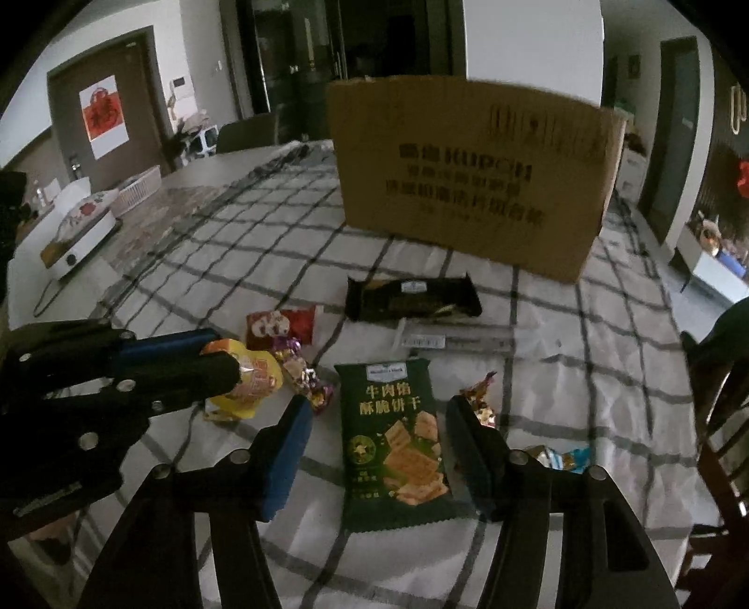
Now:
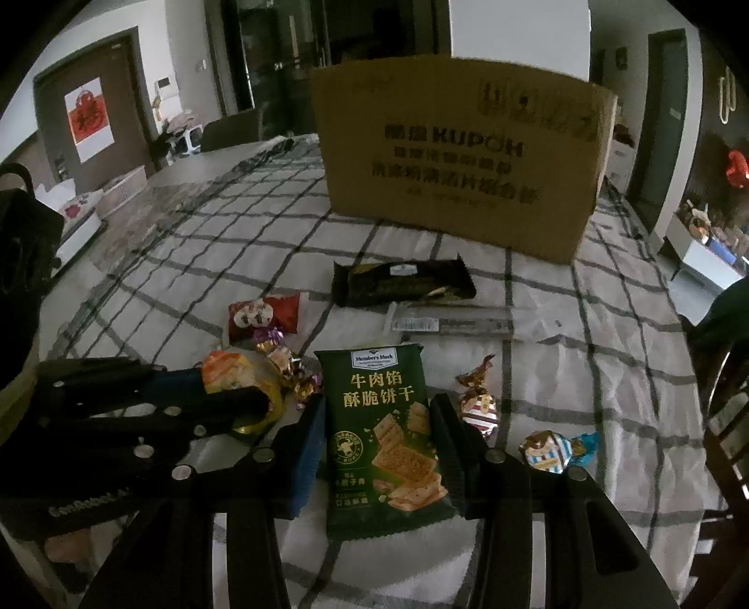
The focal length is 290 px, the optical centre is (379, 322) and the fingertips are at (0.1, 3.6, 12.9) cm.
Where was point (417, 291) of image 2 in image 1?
[426, 308]
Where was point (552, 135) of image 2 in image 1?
[560, 159]
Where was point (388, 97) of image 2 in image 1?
[402, 117]
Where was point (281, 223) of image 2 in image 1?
[296, 233]
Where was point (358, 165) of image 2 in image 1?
[373, 181]
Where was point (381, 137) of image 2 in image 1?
[396, 156]
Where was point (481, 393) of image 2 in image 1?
[482, 407]
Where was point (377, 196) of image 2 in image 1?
[390, 211]
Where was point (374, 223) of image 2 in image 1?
[387, 238]
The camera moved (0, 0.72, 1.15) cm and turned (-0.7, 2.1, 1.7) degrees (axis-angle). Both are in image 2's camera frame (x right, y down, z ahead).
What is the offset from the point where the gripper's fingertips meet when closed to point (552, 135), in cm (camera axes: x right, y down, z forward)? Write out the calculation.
Match in image 1: (560, 159)
Lens distortion: too large to triangulate
Depth ≈ 13.1 cm
Right of the camera ≈ 11.1 cm
Down from the camera ≈ -12.0 cm
From the fingertips = (right, down, depth) − fingertips = (11.1, -12.0, 13.1) − (0.1, 3.6, 12.9) = (11.0, -15.6, 0.2) cm
If I closed now, would that point be between the fingertips? no
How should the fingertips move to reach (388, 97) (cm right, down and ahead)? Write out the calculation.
Match in image 1: (402, 117)
Lens distortion: too large to triangulate
Depth ≈ 16.1 cm
Right of the camera ≈ 0.6 cm
Down from the camera ≈ -16.1 cm
From the fingertips = (right, down, depth) − fingertips = (0.6, -16.1, 16.1) − (0.1, 3.6, 12.9) = (0.5, -19.7, 3.2) cm
If I closed now, would that point be between the fingertips? no
